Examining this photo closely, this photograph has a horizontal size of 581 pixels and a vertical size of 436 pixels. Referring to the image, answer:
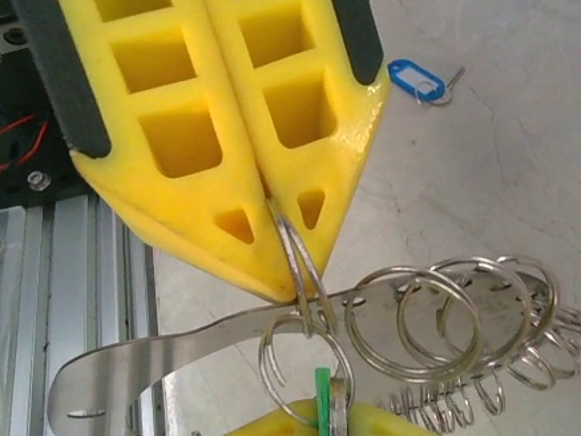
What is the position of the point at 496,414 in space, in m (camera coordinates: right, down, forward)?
(0.098, 0.093, 0.238)

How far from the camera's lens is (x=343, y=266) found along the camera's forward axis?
0.976ft

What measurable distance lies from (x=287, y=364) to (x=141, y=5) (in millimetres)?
217

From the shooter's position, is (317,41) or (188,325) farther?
(188,325)

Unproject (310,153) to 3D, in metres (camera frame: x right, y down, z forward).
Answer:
(0.003, -0.010, 0.082)

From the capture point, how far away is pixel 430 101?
35.7 cm

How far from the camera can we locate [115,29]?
7.7 centimetres

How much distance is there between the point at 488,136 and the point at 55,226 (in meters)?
0.285

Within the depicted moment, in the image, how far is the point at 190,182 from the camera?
7.9 cm

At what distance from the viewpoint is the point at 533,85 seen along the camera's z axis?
0.352 meters

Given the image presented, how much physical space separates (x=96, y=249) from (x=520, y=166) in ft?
0.881

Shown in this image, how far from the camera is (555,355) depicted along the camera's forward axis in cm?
25.3

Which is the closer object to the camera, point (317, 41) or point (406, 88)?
point (317, 41)

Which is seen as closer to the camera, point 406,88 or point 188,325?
point 188,325

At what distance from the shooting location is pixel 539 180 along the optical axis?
31.0cm

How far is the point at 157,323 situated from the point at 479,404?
0.177m

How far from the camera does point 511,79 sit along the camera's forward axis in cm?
35.9

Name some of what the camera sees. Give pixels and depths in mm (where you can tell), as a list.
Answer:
- blue key (416, 79): 368 mm
- keyring (436, 328)
- green key (323, 410): 80 mm
